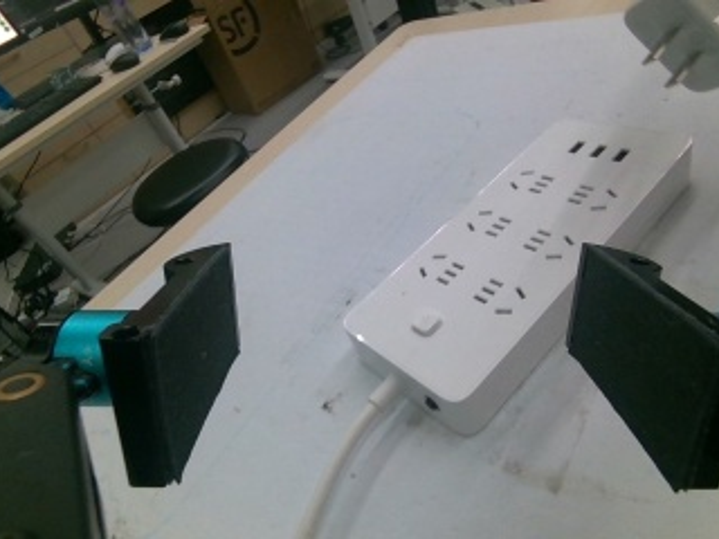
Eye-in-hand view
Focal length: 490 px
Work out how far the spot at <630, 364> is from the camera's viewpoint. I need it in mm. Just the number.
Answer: 87
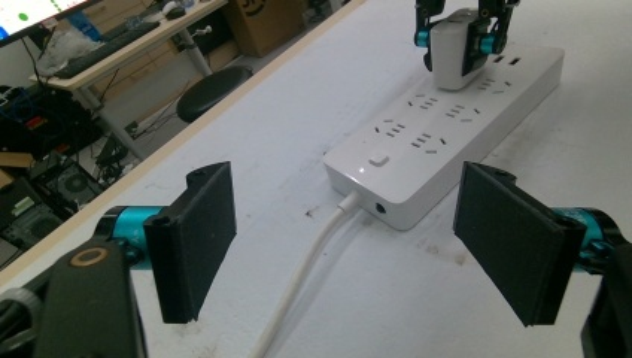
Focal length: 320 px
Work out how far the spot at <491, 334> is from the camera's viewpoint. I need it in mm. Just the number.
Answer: 167
